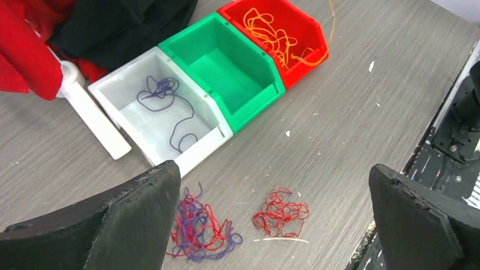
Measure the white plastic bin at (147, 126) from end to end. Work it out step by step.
Real size ≈ 18.5 cm
Edge pixels: (124, 65), (204, 158)
Size in the image = √((204 − 124)² + (158 − 65)²) = 123 px
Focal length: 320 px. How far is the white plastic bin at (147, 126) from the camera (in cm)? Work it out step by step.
Depth = focal length × real size / size in the image = 320 × 18.5 / 123 = 48.1 cm
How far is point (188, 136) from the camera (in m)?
0.521
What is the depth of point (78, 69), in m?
0.538
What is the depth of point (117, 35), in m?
0.525
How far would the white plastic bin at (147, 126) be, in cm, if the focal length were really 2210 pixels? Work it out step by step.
Depth = focal length × real size / size in the image = 2210 × 18.5 / 123 = 332.4 cm
